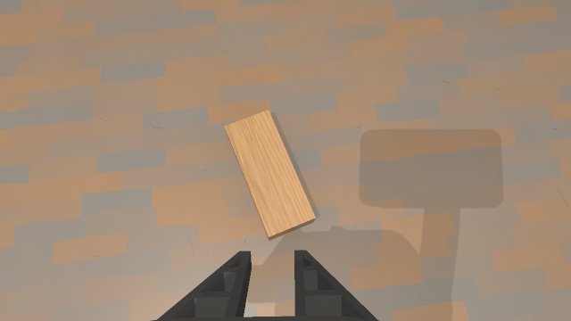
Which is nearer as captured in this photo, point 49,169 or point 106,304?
point 106,304

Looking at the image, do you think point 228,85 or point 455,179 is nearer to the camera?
point 455,179

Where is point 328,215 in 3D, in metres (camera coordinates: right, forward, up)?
(0.029, 0.279, -0.037)

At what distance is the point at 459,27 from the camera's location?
0.327m

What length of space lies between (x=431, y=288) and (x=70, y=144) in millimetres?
265

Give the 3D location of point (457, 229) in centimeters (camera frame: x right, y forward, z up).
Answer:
(11.6, 27.8, -4.7)

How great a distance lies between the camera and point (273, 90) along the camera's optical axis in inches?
12.13

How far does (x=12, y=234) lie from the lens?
273mm

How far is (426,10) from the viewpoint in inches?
13.07

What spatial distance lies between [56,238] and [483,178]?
0.962ft

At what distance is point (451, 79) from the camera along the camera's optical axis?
1.026 ft

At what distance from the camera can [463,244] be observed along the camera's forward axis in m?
0.274

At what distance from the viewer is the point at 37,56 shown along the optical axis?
0.314 m

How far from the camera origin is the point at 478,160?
293 millimetres

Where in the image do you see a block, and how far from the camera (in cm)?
(269, 175), 27.0 cm

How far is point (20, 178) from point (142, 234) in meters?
0.096

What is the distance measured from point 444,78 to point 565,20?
11.7 cm

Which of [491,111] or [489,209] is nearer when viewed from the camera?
[489,209]
